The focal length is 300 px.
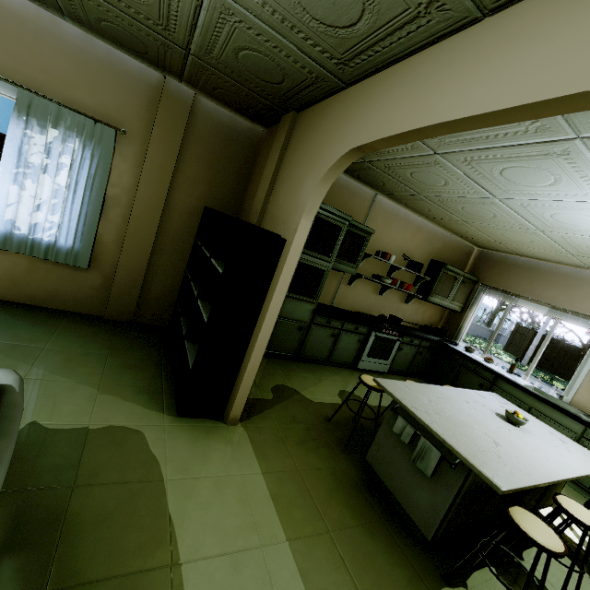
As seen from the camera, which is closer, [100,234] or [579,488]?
[100,234]

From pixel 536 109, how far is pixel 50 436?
2.96 metres

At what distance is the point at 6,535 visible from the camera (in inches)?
52.9

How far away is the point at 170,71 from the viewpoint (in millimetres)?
2949

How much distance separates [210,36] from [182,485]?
120 inches

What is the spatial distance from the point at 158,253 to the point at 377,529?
138 inches

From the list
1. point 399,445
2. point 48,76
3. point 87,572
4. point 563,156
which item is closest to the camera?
point 87,572

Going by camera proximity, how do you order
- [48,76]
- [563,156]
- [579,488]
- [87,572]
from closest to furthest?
[87,572], [563,156], [48,76], [579,488]

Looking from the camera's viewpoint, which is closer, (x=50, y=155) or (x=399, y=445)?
(x=399, y=445)

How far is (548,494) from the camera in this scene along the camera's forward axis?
275cm

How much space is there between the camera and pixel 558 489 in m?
2.82

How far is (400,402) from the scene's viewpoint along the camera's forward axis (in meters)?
2.35

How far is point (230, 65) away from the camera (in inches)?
93.7

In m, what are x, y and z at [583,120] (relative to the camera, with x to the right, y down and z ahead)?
(1.52, -0.92, 1.55)

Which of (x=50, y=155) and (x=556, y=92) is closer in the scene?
(x=556, y=92)

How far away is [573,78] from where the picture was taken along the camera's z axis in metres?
0.89

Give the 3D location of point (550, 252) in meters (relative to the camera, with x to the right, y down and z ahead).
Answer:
(3.69, -0.62, 4.25)

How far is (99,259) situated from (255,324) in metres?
2.23

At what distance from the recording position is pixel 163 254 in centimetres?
368

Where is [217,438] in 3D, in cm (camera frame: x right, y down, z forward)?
(-63, 116, 238)

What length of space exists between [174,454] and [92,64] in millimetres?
3639

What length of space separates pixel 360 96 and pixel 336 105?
1.03 feet

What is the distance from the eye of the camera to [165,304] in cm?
388
